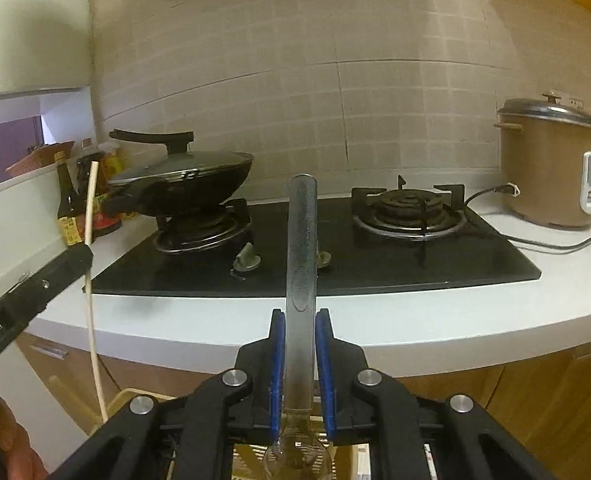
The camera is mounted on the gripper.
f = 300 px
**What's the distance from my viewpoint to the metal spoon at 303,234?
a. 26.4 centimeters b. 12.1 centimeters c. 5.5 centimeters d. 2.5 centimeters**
b. 12.1 centimeters

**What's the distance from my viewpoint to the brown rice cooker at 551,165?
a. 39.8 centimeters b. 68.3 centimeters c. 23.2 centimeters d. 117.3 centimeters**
a. 39.8 centimeters

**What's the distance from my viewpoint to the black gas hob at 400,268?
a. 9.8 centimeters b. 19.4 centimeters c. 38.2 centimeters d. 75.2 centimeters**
c. 38.2 centimeters

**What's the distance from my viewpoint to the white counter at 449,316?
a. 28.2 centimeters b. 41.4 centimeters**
a. 28.2 centimeters

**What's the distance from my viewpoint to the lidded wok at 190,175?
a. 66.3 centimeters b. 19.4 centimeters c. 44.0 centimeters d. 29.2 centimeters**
c. 44.0 centimeters

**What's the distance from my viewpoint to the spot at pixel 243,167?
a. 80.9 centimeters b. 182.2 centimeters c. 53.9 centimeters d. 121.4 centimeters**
c. 53.9 centimeters

